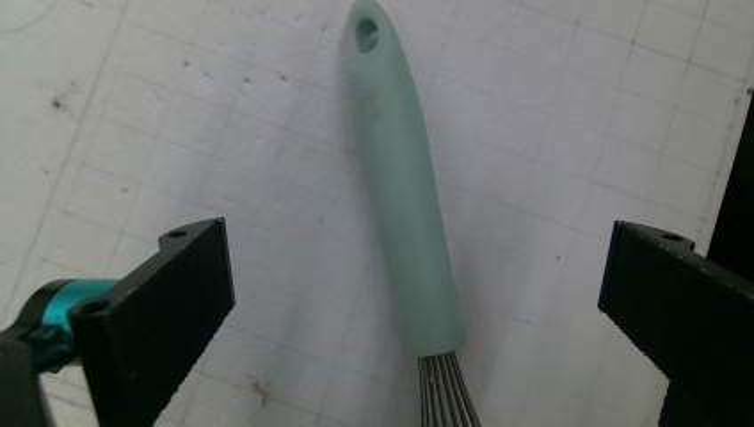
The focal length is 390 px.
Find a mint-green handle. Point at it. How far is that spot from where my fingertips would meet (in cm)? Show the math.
Where the fingertips would meet: pixel (410, 239), depth ≈ 11.4 cm
Mint-green handle: pixel (388, 120), depth ≈ 13.0 cm
Ahead = object depth - fingertip depth = 13.0 - 11.4 = 1.6 cm
Right of the fingertips ≈ -0.6 cm
Down from the fingertips ≈ -3.9 cm
Straight-line distance = √(ahead² + right² + down²) = √(1.6² + (-0.6)² + (-3.9)²) = 4.3 cm
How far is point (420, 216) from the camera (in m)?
0.128
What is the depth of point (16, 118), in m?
0.151
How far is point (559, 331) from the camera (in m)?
0.148
